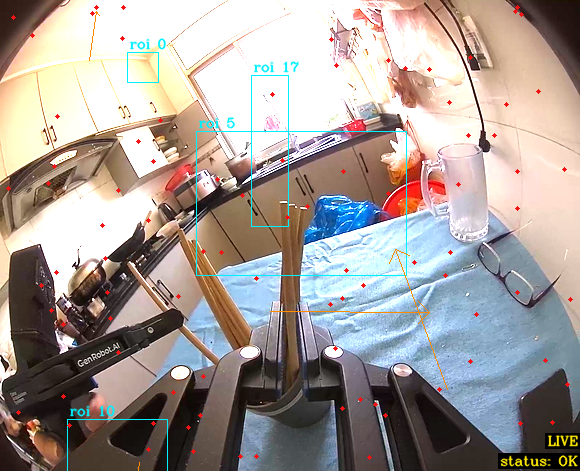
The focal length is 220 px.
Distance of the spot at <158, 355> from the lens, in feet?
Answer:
2.9 ft
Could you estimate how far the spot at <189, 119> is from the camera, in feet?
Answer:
5.5 ft
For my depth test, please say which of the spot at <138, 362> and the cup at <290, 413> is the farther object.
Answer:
the spot at <138, 362>
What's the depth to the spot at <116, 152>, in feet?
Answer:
3.9 ft
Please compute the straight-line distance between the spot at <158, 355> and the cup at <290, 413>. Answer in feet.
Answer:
3.4 ft
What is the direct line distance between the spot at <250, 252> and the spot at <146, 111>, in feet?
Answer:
5.1 ft
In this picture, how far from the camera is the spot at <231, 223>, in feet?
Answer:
5.3 ft
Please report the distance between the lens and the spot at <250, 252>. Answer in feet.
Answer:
5.8 ft
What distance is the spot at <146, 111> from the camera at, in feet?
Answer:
4.3 ft
